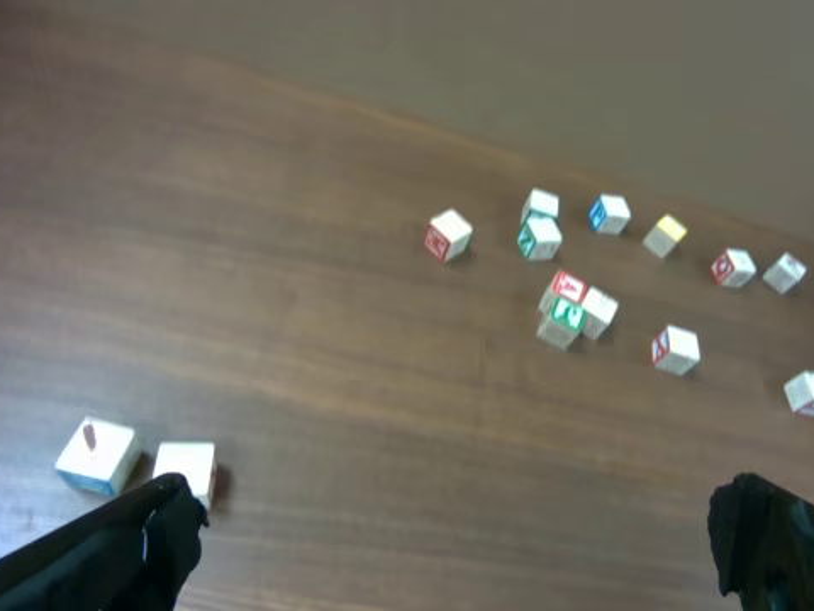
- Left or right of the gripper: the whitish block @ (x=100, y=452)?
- left
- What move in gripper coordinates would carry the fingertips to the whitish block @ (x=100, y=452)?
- 0.207 metres left, 0.138 metres down and 0.171 metres forward
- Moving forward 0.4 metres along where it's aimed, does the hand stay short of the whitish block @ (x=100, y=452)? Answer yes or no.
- no
